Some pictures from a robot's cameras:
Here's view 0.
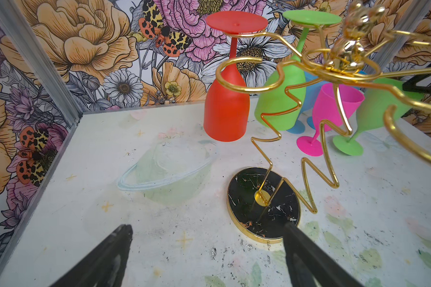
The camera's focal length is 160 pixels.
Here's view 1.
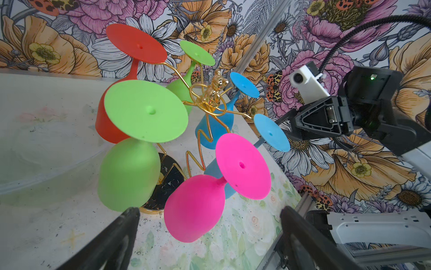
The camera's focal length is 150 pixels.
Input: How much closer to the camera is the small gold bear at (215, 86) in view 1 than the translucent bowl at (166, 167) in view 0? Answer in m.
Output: 0.212m
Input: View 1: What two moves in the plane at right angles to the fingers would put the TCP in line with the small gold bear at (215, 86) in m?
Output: Right 0.011m; up 0.042m
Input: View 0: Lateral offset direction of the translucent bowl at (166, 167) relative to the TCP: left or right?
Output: Left
